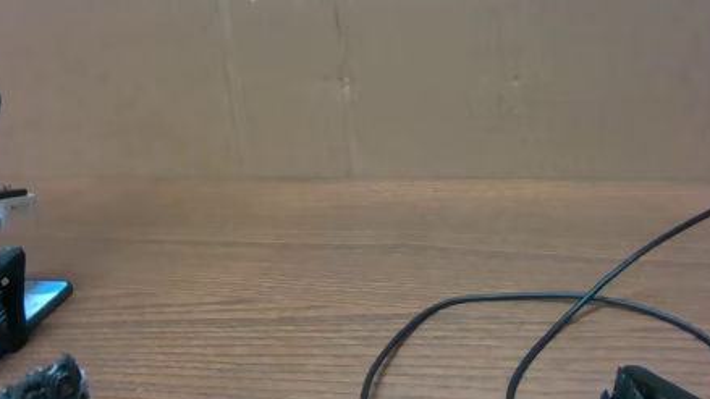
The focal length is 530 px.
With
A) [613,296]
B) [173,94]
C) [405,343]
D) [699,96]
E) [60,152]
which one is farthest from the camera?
[60,152]

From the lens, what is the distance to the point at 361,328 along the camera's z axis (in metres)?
0.398

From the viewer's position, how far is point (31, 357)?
404 millimetres

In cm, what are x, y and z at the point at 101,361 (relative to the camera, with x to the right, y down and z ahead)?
(-19.0, 12.1, 39.2)

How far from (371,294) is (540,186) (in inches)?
10.55

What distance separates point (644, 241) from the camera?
1.534 ft

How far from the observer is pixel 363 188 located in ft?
2.078

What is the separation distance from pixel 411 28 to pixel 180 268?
34.9cm

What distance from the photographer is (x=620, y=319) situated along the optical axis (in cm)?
37.9

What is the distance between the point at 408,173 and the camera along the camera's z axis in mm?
640

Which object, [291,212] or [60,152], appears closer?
[291,212]

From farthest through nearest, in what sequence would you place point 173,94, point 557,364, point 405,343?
1. point 173,94
2. point 405,343
3. point 557,364

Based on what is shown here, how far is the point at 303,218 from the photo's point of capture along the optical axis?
1.874ft

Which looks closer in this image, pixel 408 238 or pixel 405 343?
pixel 405 343

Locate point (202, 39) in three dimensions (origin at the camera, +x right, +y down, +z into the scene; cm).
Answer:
(-18.3, -19.3, 63.3)

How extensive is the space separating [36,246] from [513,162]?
1.781 ft

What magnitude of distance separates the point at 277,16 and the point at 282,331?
370 mm

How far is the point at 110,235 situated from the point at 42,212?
0.145 metres

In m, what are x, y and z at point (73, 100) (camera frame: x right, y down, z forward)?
(-0.381, -0.134, 0.708)

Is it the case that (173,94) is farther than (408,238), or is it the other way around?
(173,94)

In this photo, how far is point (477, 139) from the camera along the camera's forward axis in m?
0.603

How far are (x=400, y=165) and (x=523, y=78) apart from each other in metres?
0.172

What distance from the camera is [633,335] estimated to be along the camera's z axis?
363 mm
